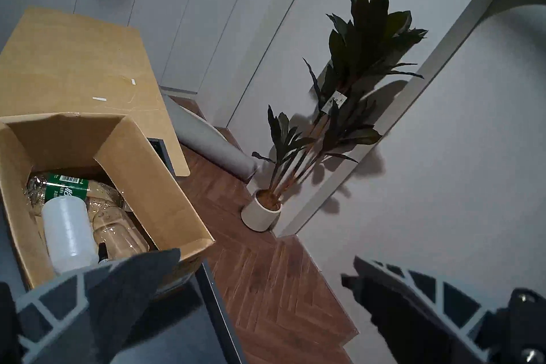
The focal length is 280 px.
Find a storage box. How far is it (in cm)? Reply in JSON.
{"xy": [76, 144], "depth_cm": 48.6}
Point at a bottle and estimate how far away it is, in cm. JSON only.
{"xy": [114, 229], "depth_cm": 46.5}
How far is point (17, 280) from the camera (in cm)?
36.1
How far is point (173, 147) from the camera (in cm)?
91.2
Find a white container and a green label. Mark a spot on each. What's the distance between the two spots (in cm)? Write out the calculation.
White container: pixel (256, 217), depth ≈ 187.8 cm
Green label: pixel (61, 185), depth ≈ 44.7 cm
Gap across the image ≈ 41.6 cm
Depth gap = 187.8 − 44.7 = 143.1 cm
Distance = √(gap across the image² + depth gap²) = √(41.6² + 143.1²) = 149.0 cm
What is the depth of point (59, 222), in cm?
38.9
